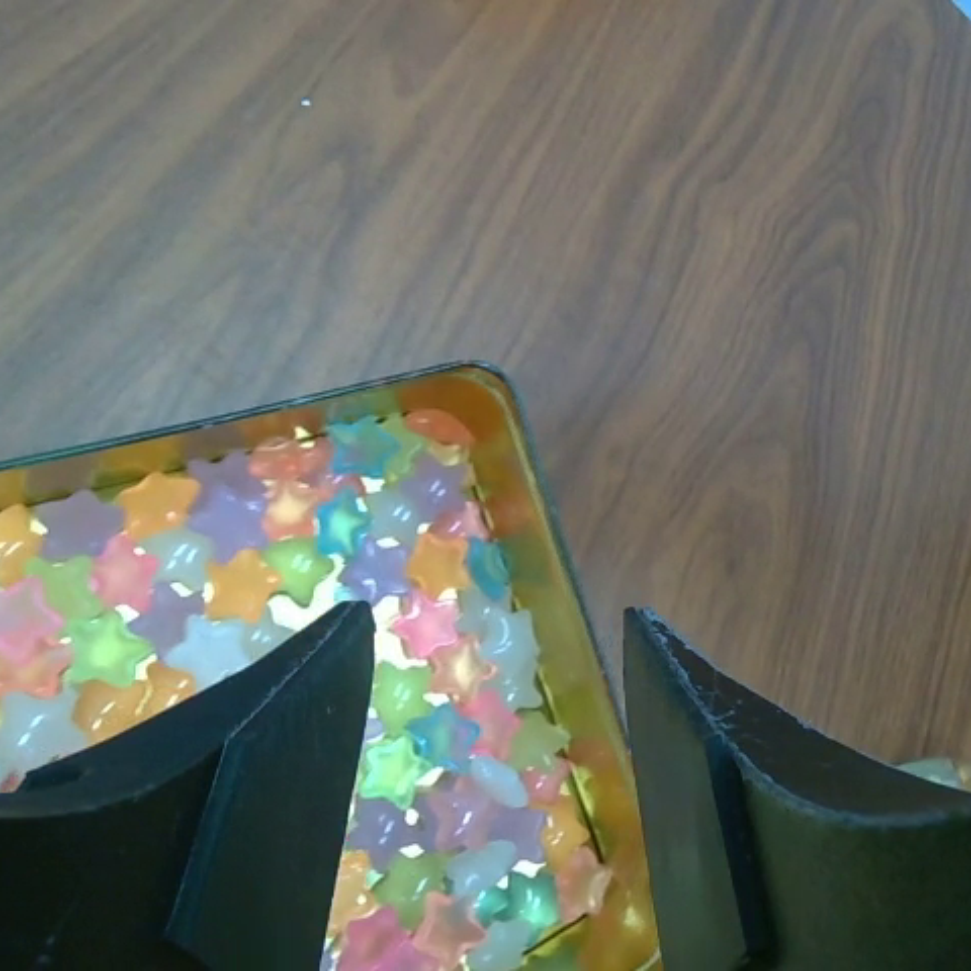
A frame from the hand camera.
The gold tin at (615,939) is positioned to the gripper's right.
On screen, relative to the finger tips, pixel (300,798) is lower.
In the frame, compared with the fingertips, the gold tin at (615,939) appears lower.
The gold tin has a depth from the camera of 0.236 metres.
